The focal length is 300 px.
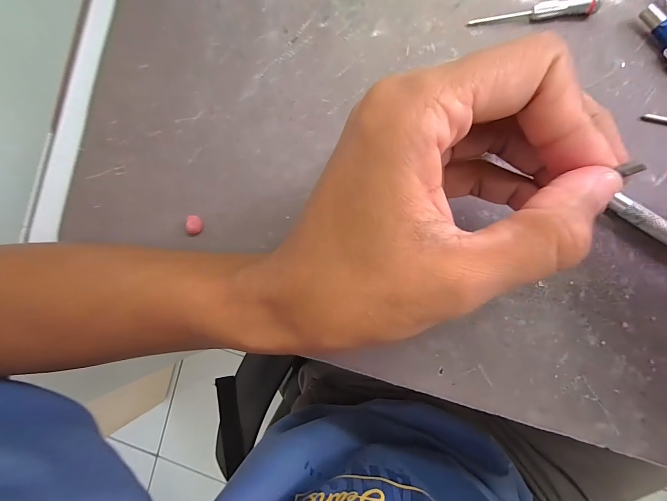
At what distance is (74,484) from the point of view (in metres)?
0.160

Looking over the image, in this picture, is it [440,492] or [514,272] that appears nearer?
[514,272]

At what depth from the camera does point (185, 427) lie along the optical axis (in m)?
1.100

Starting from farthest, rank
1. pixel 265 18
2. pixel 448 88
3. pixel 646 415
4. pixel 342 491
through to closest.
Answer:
pixel 342 491, pixel 265 18, pixel 646 415, pixel 448 88

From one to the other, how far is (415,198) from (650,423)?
0.167m

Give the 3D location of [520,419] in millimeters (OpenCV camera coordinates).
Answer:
(92, 83, 148)

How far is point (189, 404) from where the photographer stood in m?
1.102

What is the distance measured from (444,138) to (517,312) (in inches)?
4.41

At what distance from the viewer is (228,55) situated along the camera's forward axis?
0.185 meters

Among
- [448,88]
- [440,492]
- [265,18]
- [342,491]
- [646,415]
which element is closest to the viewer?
[448,88]

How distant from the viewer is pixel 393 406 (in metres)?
0.384

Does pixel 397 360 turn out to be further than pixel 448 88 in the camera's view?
Yes

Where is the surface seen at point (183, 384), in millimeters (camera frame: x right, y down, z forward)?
(-532, 477, 1074)

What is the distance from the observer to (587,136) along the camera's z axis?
8.4cm

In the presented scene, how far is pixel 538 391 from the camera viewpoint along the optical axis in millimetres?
149

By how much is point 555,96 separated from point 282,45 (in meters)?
0.156

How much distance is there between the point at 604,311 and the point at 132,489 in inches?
11.66

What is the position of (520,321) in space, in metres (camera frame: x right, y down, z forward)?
(0.094, 0.036, 0.153)

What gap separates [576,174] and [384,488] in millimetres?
269

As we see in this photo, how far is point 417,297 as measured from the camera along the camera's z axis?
0.088 m

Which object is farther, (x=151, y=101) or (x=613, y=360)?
(x=151, y=101)

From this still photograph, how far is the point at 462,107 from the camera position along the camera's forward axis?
3.22 inches

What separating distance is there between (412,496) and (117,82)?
372 millimetres
